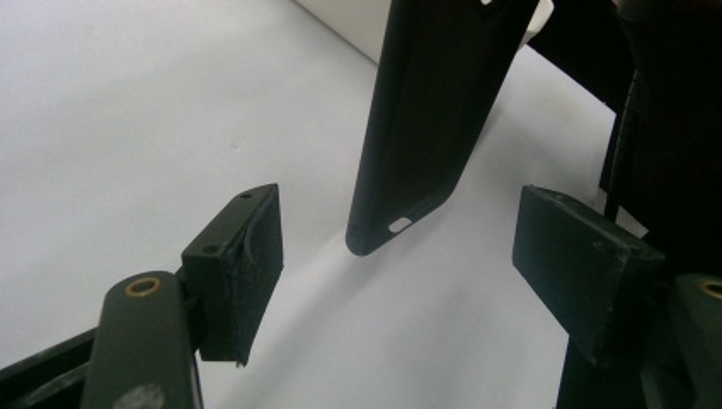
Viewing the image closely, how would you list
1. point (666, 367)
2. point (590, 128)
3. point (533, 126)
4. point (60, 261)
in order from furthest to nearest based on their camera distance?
point (590, 128) > point (533, 126) > point (60, 261) > point (666, 367)

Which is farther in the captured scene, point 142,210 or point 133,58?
point 133,58

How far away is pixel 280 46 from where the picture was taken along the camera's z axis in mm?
289

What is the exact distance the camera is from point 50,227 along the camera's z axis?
167mm

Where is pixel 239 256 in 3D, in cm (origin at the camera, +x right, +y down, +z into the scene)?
(-2.5, 1.0, 7.5)

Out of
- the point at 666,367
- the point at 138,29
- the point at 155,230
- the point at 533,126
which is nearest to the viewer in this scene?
the point at 666,367

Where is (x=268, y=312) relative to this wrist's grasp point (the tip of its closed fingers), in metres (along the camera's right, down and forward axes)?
(-0.056, 0.052, 0.072)

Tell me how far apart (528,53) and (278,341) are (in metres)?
0.45

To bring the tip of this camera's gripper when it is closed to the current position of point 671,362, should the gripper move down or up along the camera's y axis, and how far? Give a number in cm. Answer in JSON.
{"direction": "down", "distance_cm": 2.5}

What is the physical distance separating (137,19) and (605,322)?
30.6cm

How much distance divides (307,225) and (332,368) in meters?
0.08

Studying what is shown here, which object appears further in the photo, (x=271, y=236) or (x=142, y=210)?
(x=142, y=210)

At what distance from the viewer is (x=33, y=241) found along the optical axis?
16.1 cm

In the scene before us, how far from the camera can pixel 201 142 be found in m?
0.22

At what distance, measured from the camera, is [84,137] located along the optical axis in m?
0.19

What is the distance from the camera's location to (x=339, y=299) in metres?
0.20

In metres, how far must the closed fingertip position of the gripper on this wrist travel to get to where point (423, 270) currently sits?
0.13

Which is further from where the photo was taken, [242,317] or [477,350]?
[477,350]

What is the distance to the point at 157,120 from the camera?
21.6 cm

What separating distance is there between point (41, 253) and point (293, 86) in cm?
18.0

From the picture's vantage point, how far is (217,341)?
0.243 ft

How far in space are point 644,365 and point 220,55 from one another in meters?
0.28

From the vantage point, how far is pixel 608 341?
0.240ft

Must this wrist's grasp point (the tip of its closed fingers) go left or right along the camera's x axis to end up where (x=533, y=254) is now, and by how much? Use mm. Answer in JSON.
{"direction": "right", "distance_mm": 37}

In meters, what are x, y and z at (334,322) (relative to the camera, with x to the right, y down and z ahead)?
(-0.014, 0.062, 0.194)

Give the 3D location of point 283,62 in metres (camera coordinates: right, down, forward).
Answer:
(-0.059, -0.109, 0.282)

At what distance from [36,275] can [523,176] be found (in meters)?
0.33
